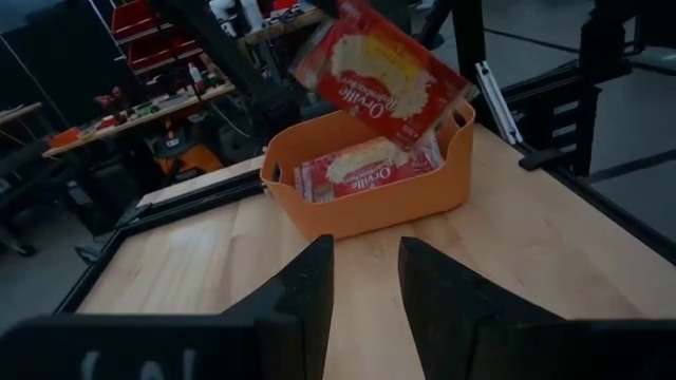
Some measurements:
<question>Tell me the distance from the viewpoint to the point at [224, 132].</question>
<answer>314.8 centimetres.</answer>
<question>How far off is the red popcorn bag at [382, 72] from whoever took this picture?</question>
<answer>34.8 centimetres.</answer>
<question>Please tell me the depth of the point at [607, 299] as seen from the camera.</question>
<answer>29.1 centimetres.</answer>
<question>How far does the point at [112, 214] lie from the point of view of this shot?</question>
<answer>284.4 centimetres.</answer>
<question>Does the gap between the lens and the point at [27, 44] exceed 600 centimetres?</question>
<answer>No.</answer>
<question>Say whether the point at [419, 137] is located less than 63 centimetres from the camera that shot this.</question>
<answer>Yes.</answer>
